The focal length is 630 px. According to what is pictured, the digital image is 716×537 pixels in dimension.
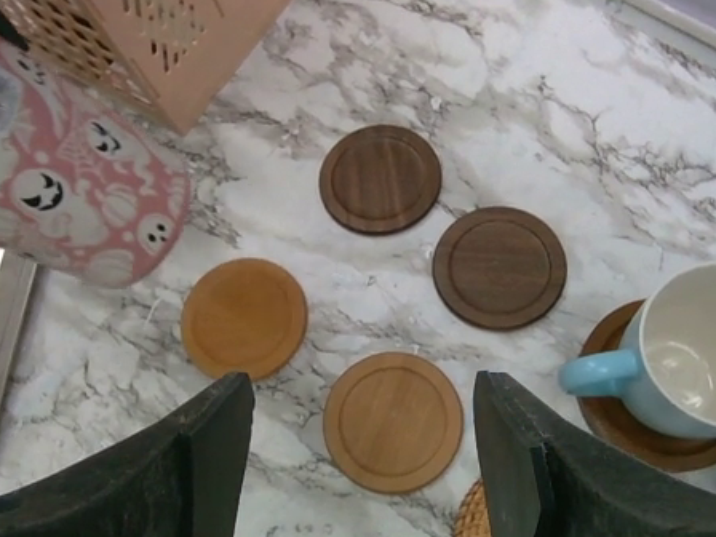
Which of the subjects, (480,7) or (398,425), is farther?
(480,7)

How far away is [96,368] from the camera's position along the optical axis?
451 mm

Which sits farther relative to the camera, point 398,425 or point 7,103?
point 398,425

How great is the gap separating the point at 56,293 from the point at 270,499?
0.23 metres

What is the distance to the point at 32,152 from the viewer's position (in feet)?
0.91

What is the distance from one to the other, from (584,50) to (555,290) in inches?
7.96

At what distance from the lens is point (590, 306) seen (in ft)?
1.35

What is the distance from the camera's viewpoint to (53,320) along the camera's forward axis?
18.51 inches

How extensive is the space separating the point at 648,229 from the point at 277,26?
339 millimetres

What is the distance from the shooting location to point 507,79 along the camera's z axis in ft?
1.59

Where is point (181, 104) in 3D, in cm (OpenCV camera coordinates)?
(-13.4, -12.4, 49.4)

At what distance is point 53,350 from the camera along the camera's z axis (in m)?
0.46

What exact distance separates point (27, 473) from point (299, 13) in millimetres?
410

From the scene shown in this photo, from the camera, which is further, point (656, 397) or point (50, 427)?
point (50, 427)

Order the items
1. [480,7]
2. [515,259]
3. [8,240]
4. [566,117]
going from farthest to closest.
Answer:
[480,7]
[566,117]
[515,259]
[8,240]

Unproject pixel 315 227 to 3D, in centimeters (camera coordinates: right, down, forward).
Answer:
(-3.0, -2.9, 46.4)

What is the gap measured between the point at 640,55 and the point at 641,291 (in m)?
0.19

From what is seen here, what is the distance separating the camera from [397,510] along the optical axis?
1.255 ft

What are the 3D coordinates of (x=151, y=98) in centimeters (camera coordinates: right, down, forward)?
(-15.1, -12.4, 47.5)

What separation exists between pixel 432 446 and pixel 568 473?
1.041ft

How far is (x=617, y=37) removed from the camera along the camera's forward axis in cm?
48.6

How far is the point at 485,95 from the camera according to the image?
1.589ft

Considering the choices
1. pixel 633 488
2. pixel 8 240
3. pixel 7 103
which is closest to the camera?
pixel 633 488
